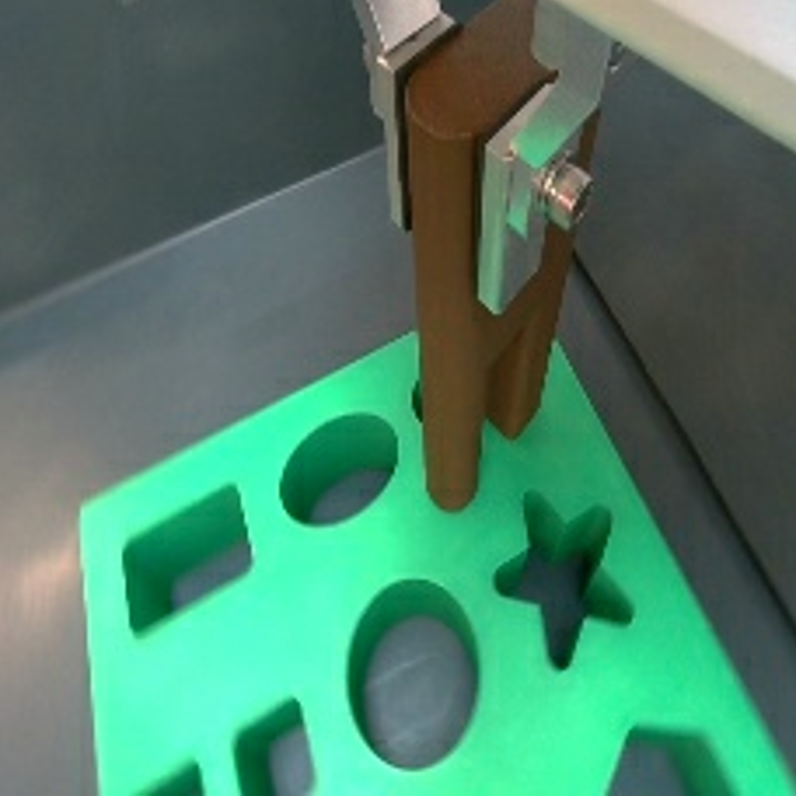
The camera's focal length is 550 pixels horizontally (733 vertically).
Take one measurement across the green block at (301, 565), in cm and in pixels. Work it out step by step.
Physical span ≈ 25.3 cm
Edge pixels: (85, 565), (675, 565)
Span in the image = 675 - 85 = 590 px
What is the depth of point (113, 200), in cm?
34.9
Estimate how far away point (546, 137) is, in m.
0.110
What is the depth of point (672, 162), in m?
0.309
